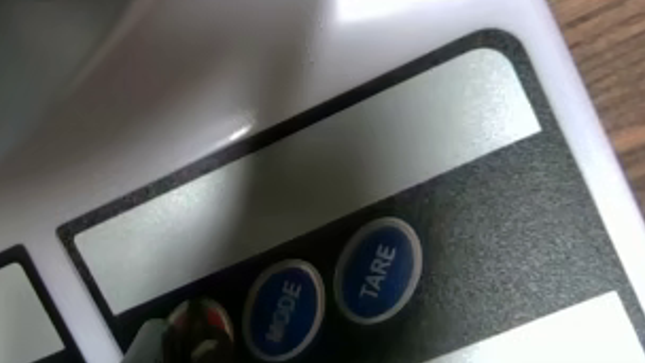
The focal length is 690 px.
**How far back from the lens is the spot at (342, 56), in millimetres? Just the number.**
94

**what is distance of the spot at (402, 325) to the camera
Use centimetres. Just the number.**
10.1

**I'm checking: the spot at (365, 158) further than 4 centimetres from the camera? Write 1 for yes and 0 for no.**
1

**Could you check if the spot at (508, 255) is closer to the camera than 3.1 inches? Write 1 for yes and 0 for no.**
0

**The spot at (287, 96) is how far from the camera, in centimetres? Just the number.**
9.4

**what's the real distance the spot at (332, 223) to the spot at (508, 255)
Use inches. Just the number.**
0.9

